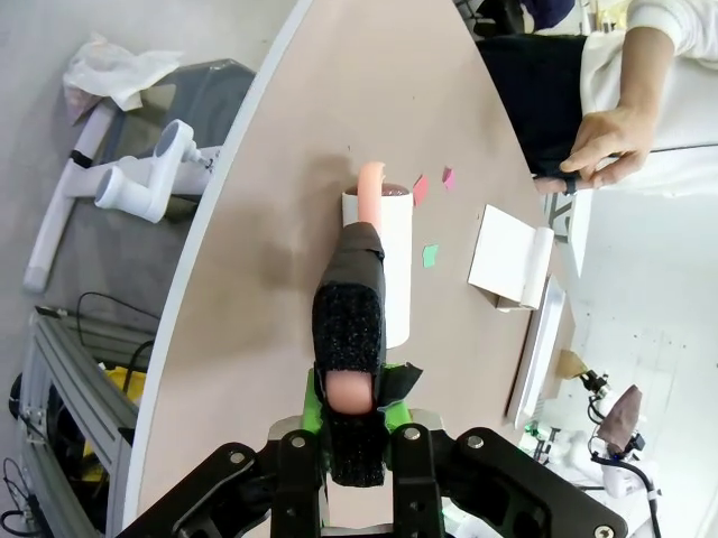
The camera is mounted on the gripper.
Give me the range from the camera to the surface at (370, 174).
[1] 0.226 m
[2] 0.106 m
[3] 0.482 m
[4] 1.029 m
Answer:
1
Which has more distance from the camera: the surface at (388, 381) or the scraps near (429, 256)?
[1] the scraps near (429, 256)
[2] the surface at (388, 381)
Answer:
1
Where along the depth axis is the surface at (265, 272), counting from the camera?
[1] 0.222 m
[2] 0.378 m
Answer:
1
